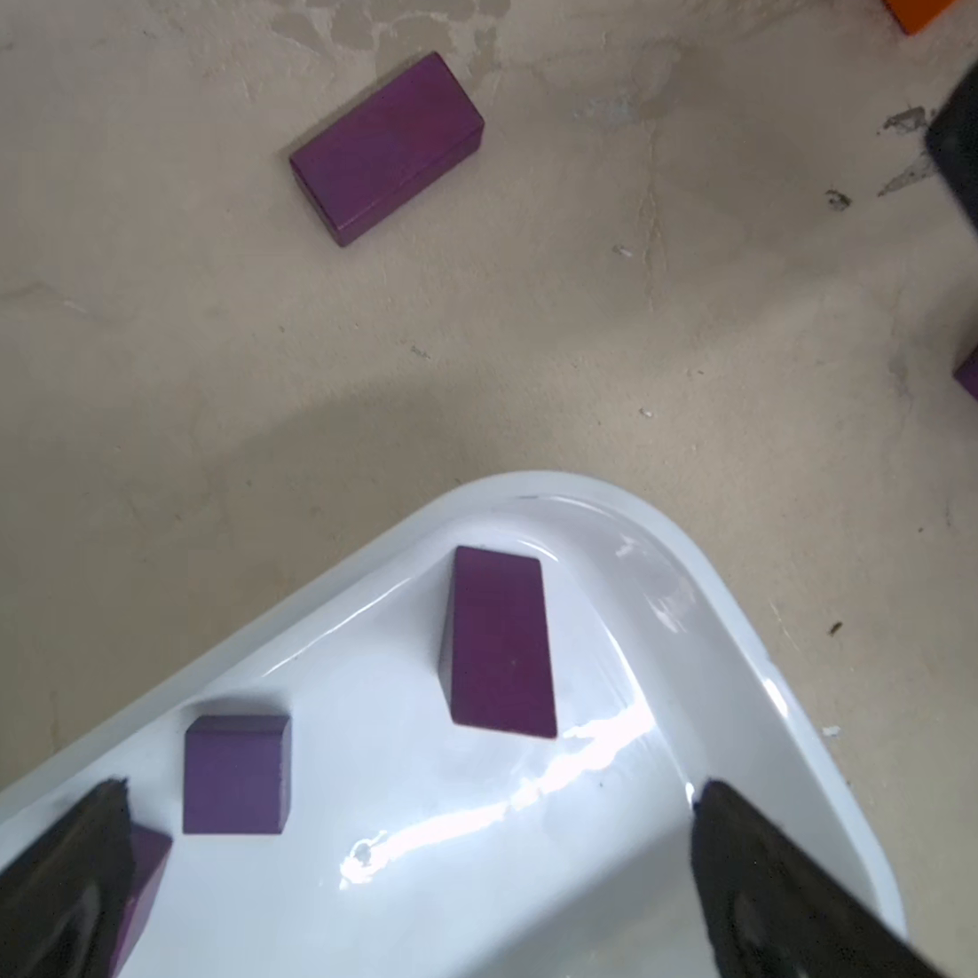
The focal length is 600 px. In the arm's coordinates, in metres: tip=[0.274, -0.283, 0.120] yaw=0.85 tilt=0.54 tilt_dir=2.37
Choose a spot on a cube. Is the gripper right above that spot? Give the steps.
Cube: at (500, 690)
Where the gripper would land: (407, 654)
Error right in the image ≈ 0.025 m
Error up in the image ≈ -0.002 m
Image right, in the arm's axes = (cos(yaw), sin(yaw)) = (cos(0.85), sin(0.85)) = (0.660, 0.751)
Image up, in the arm's axes = (-sin(yaw), cos(yaw)) = (-0.751, 0.660)
Move = error right × image right + error up × image up = 0.025 × (0.660, 0.751) + (-0.002) × (-0.751, 0.660) = (0.018, 0.017) m
New position = tip + move = (0.274, -0.283) + (0.018, 0.017) = (0.292, -0.266) m
Length of the move = √(0.018² + 0.017²) = 0.025 m
Lined up (within 0.02 m)? 0.025 ≥ 0.02, so no
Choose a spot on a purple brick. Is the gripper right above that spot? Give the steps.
Purple brick: at (411, 132)
Where the gripper would land: (407, 654)
Error right in the image ≈ 0.003 m
Error up in the image ≈ 0.159 m
Image right, in the arm's axes = (cos(yaw), sin(yaw)) = (cos(0.85), sin(0.85)) = (0.660, 0.751)
Image up, in the arm's axes = (-sin(yaw), cos(yaw)) = (-0.751, 0.660)
Move = error right × image right + error up × image up = 0.003 × (0.660, 0.751) + 0.159 × (-0.751, 0.660) = (-0.117, 0.107) m
New position = tip + move = (0.274, -0.283) + (-0.117, 0.107) = (0.157, -0.176) m
Length of the move = √((-0.117)² + 0.107²) = 0.159 m
Lined up (within 0.02 m)? 0.159 ≥ 0.02, so no
